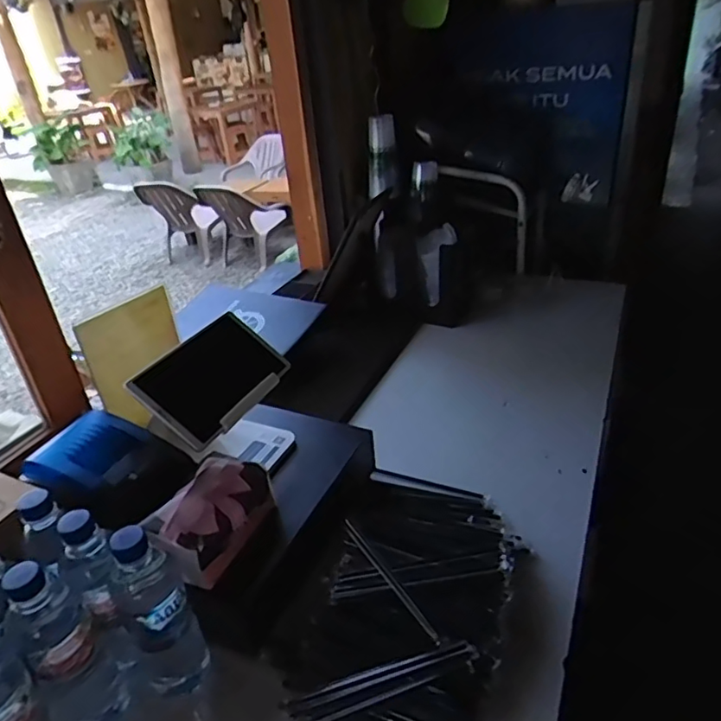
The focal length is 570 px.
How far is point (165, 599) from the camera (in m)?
0.552
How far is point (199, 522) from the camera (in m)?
0.628
